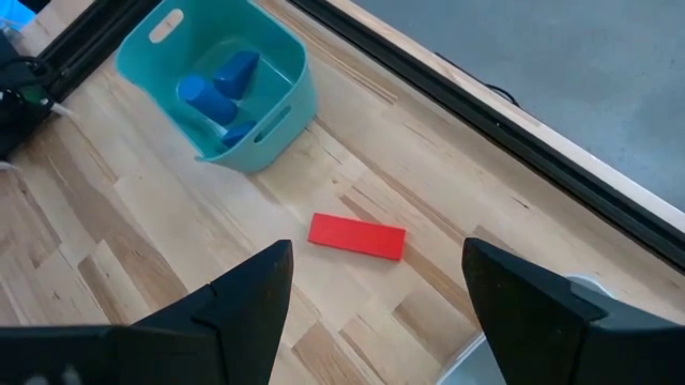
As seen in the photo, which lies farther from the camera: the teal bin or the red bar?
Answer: The teal bin
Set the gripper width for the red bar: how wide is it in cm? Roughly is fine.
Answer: ~3 cm
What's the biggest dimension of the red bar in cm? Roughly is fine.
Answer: ~9 cm
